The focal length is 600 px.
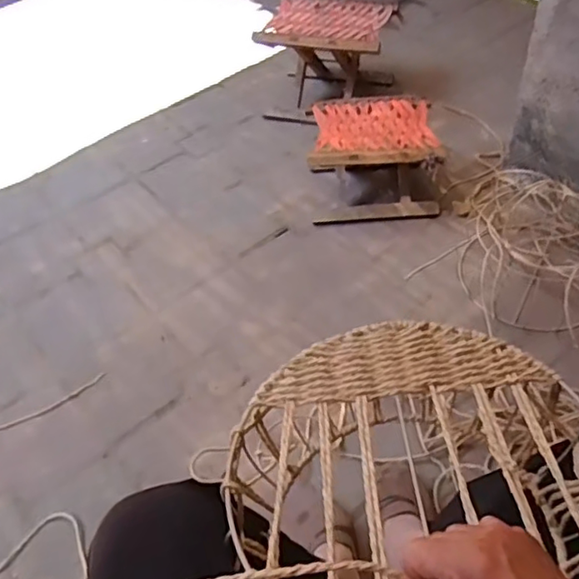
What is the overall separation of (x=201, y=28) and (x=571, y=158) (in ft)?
4.71

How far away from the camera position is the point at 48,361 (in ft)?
3.76

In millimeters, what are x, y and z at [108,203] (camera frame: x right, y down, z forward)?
(-438, -209, 1470)

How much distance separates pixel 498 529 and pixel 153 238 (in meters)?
1.16

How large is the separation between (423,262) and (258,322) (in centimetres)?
37.5

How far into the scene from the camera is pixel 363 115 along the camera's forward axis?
133.0 centimetres

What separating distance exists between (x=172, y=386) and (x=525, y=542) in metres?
0.83

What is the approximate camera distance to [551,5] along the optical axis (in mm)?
1112

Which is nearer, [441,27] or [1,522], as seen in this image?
[1,522]

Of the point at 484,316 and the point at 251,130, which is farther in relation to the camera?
the point at 251,130

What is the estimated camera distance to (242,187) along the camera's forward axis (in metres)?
1.50

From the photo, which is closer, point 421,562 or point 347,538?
point 421,562

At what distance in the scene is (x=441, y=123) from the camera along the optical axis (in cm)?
165.7

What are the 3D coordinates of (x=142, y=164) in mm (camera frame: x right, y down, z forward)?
(-383, -326, 1573)

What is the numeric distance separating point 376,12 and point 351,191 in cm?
53.4

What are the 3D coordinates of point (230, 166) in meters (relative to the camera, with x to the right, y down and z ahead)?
(-0.152, -0.319, 1.550)

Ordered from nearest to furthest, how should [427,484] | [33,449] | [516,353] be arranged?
[516,353]
[427,484]
[33,449]

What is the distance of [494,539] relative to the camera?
32.0cm

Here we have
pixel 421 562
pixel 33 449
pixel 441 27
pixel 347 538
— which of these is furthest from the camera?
pixel 441 27

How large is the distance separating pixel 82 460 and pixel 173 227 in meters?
0.59

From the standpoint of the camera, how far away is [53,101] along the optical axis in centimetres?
188.5

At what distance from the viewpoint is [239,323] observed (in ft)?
3.90

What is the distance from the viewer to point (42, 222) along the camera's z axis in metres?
1.43
